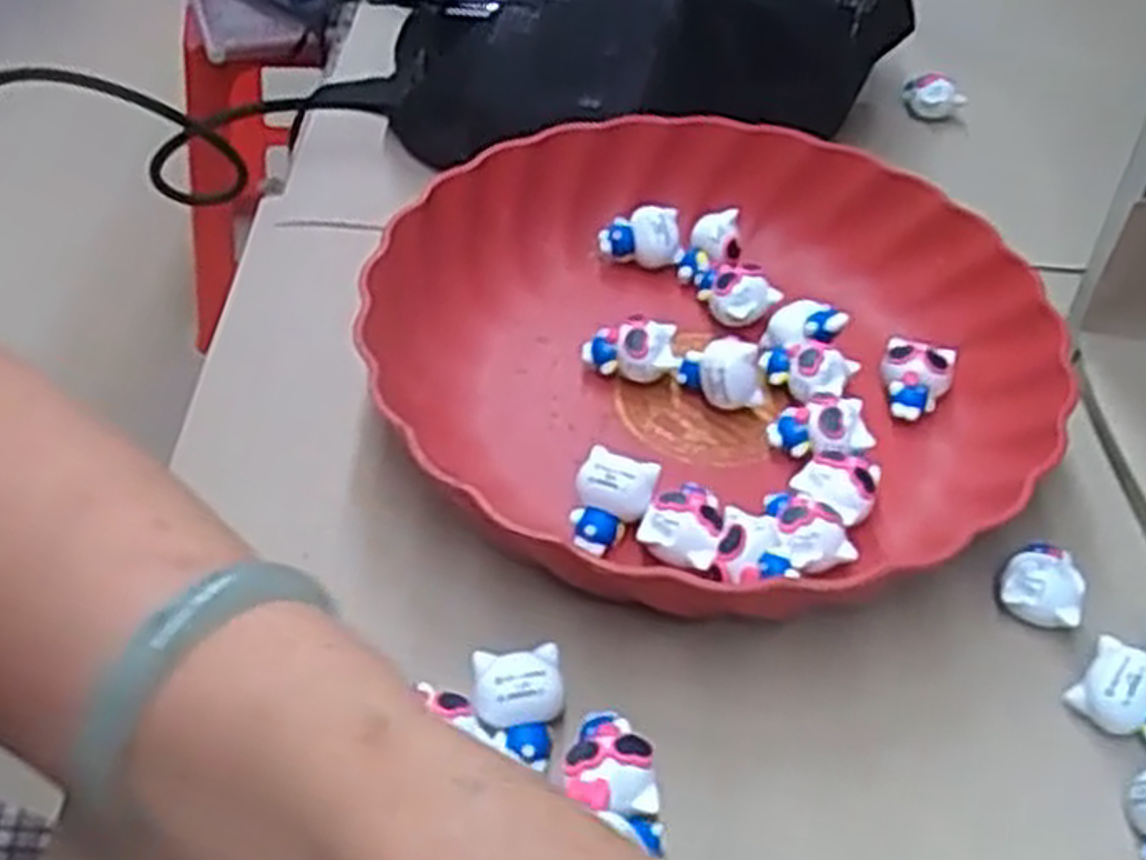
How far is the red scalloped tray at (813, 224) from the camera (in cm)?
44.8
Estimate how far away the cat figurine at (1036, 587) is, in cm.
39.0
